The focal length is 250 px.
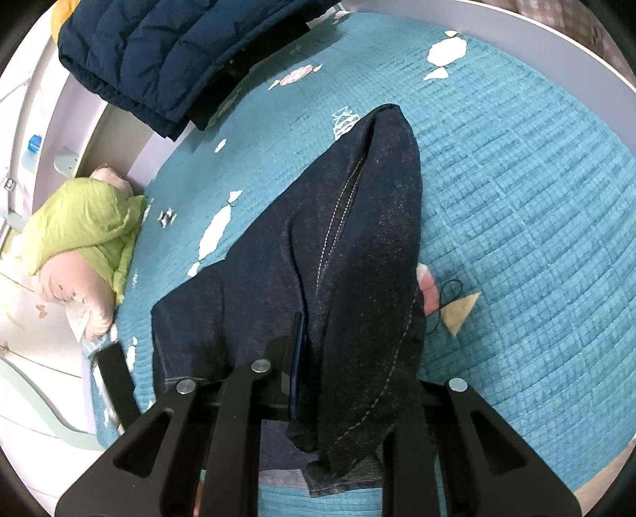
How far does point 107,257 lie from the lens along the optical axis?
63.8 cm

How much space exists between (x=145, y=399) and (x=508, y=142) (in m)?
0.791

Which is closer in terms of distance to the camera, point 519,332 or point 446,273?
point 519,332

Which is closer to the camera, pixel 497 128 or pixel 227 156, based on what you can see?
pixel 497 128

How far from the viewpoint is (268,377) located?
7.8 centimetres

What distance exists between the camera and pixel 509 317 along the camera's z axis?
0.138m

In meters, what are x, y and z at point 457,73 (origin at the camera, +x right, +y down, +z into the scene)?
(0.190, -0.254, 0.221)

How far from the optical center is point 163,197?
2.306 ft

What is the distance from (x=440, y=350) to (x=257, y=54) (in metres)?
0.761

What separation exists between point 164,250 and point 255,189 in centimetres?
34.6

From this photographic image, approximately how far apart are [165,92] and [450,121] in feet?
1.984

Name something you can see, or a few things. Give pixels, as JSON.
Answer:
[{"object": "jeans", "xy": [357, 247]}, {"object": "folded navy puffer jacket", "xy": [167, 52]}, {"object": "pink pillow", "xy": [78, 283]}]

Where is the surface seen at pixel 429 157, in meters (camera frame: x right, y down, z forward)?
(0.113, -0.104, 0.218)

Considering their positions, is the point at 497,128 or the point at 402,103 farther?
the point at 402,103

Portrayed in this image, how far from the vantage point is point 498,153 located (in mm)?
174

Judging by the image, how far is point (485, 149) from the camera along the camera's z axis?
0.601 ft

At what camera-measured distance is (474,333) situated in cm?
15.1

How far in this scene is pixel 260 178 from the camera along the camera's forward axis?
378 mm
